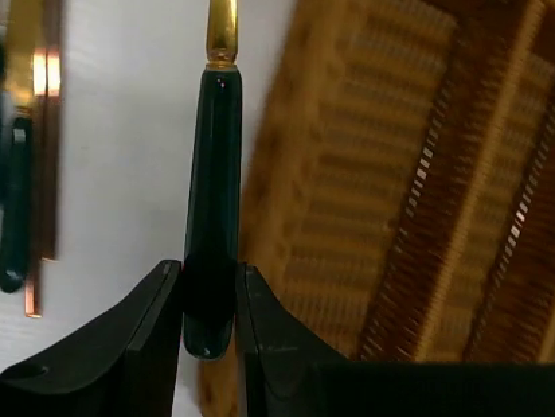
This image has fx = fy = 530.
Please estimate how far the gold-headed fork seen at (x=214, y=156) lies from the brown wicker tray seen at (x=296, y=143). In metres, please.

0.097 m.

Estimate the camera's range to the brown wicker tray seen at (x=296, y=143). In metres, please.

0.225 m.

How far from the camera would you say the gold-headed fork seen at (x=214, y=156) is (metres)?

0.132 m.

